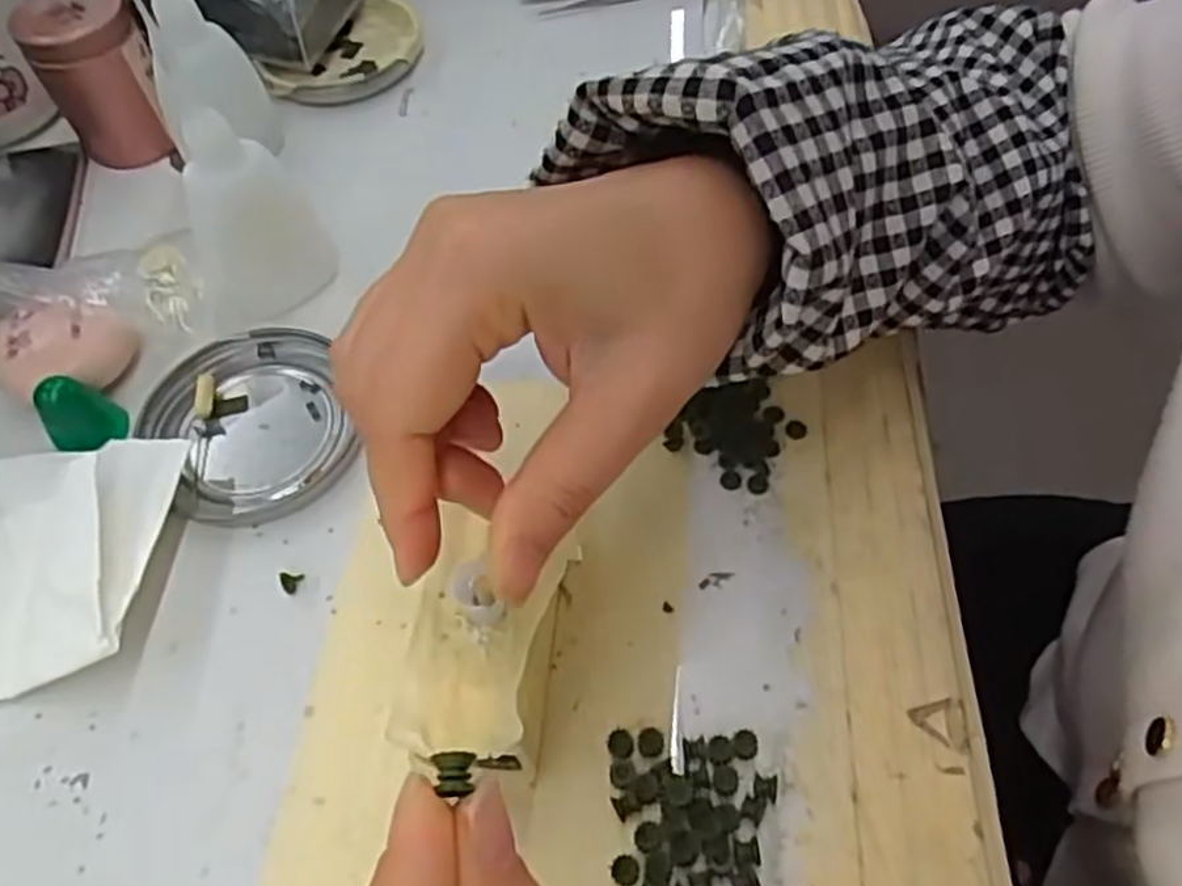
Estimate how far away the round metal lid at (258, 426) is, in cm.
32.1
